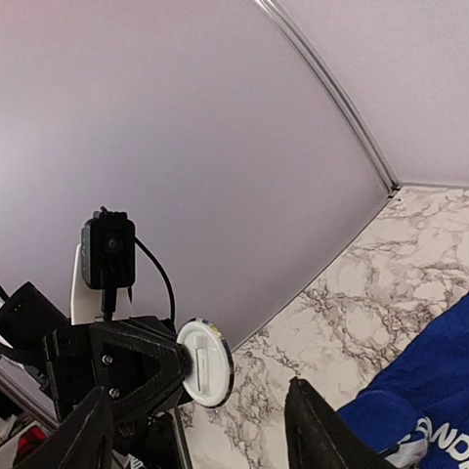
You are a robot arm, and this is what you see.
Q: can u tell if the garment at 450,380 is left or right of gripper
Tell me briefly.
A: Right, as far as I can tell.
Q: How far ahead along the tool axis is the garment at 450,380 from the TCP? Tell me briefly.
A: 11.6 cm more.
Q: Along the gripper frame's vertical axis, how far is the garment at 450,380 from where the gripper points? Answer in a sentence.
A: Move 18.9 cm down.
